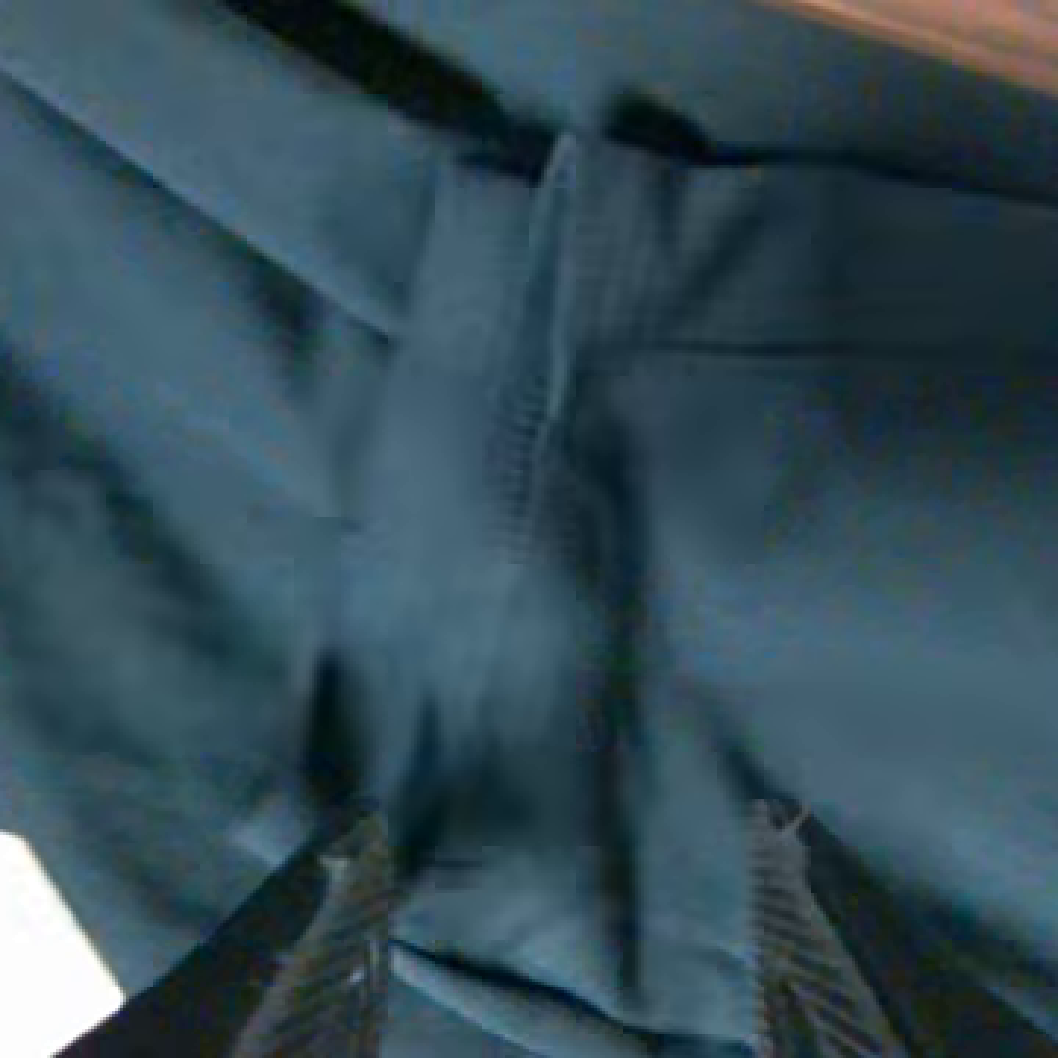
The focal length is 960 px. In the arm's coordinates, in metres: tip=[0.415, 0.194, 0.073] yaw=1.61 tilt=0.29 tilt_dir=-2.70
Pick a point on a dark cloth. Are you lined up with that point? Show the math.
Dark cloth: at (515, 530)
Where the gripper would land: (617, 664)
Error right in the image ≈ -0.018 m
Error up in the image ≈ 0.023 m
Image right, in the arm's axes = (cos(yaw), sin(yaw)) = (cos(1.61), sin(1.61)) = (-0.039, 0.999)
Image up, in the arm's axes = (-sin(yaw), cos(yaw)) = (-0.999, -0.039)
Move = error right * image right + error up * image up = -0.018 * (-0.039, 0.999) + 0.023 * (-0.999, -0.039) = (-0.022, -0.019) m
Goal = tip + move = (0.415, 0.194) + (-0.022, -0.019) = (0.393, 0.175) m
Length of the move = sqrt((-0.022)^2 + (-0.019)^2) = 0.029 m
Lined up (within 0.02 m)? 0.029 >= 0.02, so no
